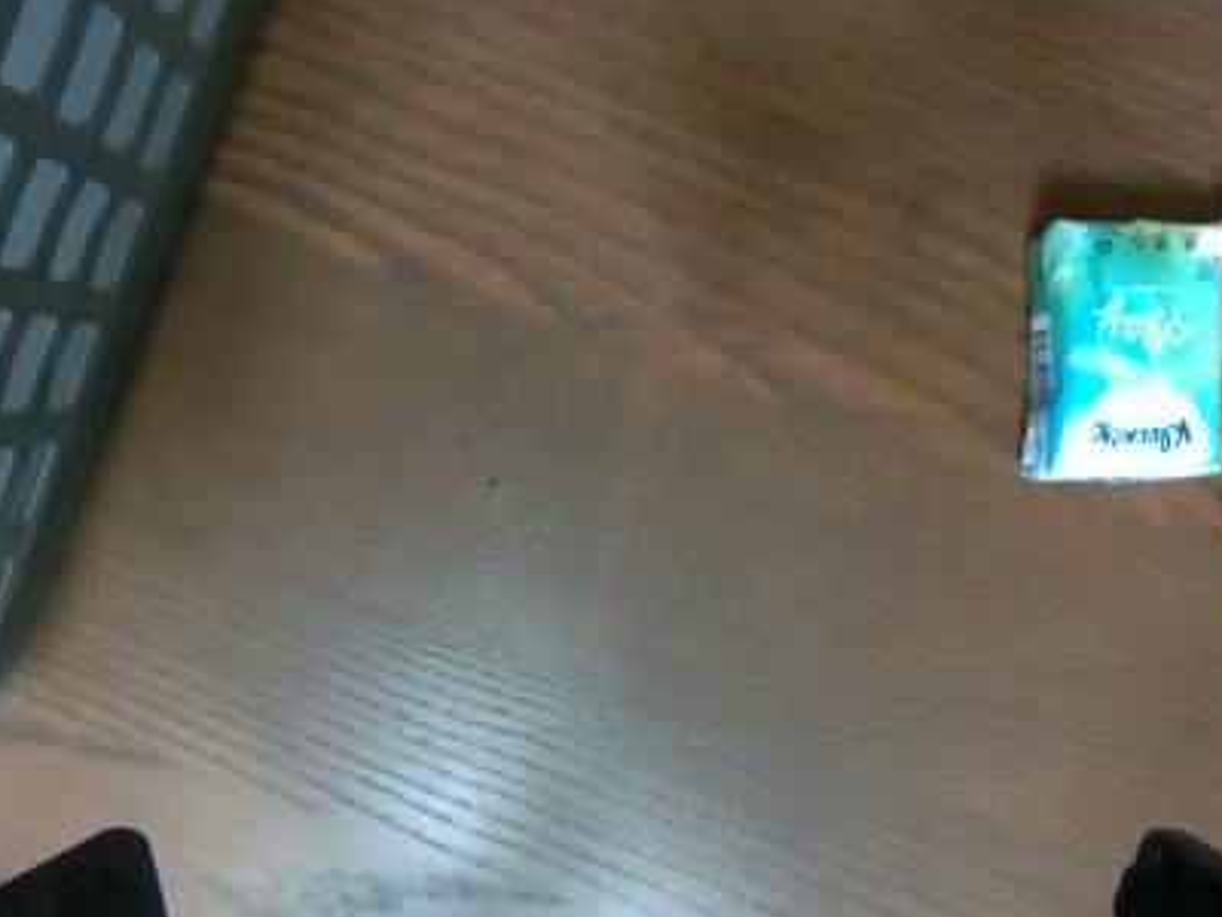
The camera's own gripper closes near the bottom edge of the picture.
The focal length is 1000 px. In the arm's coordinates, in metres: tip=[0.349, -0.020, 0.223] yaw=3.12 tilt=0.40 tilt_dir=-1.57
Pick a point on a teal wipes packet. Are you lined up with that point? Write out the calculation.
Teal wipes packet: pixel (1128, 291)
Spot straight below the gripper: (635, 602)
Offset right in the picture ≈ 0.139 m
Offset up in the picture ≈ 0.096 m
Picture right, in the arm's axes = (cos(yaw), sin(yaw)) = (cos(3.12), sin(3.12)) = (-1.000, 0.022)
Picture up, in the arm's axes = (-sin(yaw), cos(yaw)) = (-0.022, -1.000)
Move = offset right × picture right + offset up × picture up = 0.139 × (-1.000, 0.022) + 0.096 × (-0.022, -1.000) = (-0.141, -0.093) m
New position = tip + move = (0.349, -0.020) + (-0.141, -0.093) = (0.208, -0.113) m
Distance to move = √((-0.141)² + (-0.093)²) = 0.169 m
Lined up (within 0.02 m)? 0.169 ≥ 0.02, so no
